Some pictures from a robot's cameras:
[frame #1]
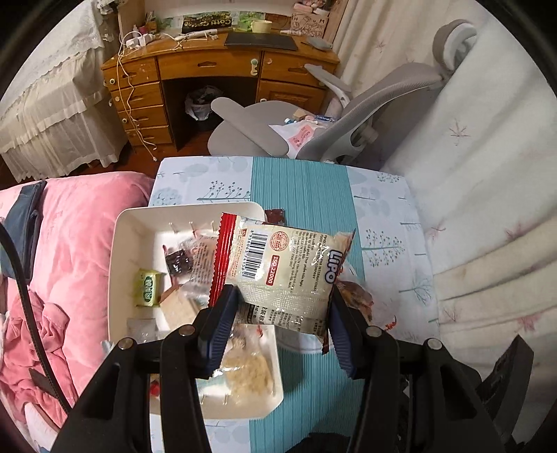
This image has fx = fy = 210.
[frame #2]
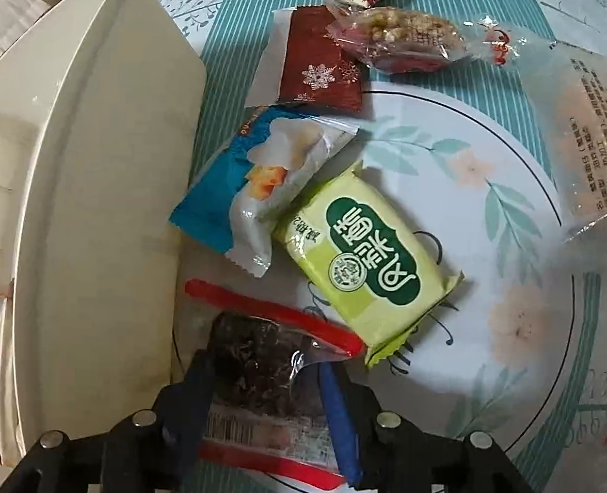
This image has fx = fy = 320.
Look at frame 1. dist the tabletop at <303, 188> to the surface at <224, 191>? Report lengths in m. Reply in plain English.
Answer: Roughly 0.169 m in a straight line.
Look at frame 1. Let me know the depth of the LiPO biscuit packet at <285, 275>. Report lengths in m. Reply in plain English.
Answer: 0.115 m or so.
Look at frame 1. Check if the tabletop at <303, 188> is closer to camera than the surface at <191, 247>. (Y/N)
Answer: N
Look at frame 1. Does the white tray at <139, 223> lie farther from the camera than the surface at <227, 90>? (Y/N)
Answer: N
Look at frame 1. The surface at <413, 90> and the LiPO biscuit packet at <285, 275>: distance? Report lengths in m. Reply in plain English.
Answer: About 0.400 m.
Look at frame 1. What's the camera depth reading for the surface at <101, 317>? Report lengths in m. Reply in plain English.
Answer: Around 0.395 m.
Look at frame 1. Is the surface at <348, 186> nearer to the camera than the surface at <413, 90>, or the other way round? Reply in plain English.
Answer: The surface at <413, 90> is closer.
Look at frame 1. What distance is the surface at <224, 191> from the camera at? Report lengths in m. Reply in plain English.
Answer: Depth: 0.426 m.
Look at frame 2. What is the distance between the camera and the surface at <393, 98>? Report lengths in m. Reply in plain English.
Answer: The depth is 0.136 m.
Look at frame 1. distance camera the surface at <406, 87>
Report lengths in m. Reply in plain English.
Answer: 0.254 m.
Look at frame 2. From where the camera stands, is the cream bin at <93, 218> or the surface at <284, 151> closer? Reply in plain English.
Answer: Pretty sure it's the cream bin at <93, 218>.
